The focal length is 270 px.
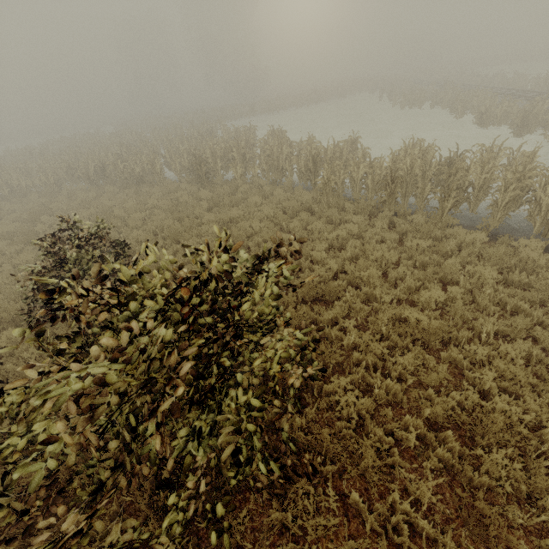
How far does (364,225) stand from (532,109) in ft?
47.9

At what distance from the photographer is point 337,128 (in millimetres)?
25641

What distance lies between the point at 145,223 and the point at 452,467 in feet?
43.2

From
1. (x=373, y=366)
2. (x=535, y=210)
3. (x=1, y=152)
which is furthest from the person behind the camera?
(x=1, y=152)

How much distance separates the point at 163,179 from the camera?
16.4 meters

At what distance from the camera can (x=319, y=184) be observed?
10367 mm

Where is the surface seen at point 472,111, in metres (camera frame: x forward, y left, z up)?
(21.48, -15.48, 12.72)

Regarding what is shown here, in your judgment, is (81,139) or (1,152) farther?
(1,152)

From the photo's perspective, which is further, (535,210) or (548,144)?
(548,144)

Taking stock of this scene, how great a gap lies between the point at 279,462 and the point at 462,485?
2.64 m

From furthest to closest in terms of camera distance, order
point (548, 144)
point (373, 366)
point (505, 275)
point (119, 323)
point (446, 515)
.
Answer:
point (548, 144)
point (505, 275)
point (373, 366)
point (446, 515)
point (119, 323)

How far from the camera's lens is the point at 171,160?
724 inches

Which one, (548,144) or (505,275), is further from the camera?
(548,144)

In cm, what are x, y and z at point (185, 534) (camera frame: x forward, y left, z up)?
(374, 121, -355)

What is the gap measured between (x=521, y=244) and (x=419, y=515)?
692cm

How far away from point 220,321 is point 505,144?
20343 millimetres

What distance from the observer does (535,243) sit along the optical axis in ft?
22.5

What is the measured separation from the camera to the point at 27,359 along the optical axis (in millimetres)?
6270

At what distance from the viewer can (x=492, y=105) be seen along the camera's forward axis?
17.7m
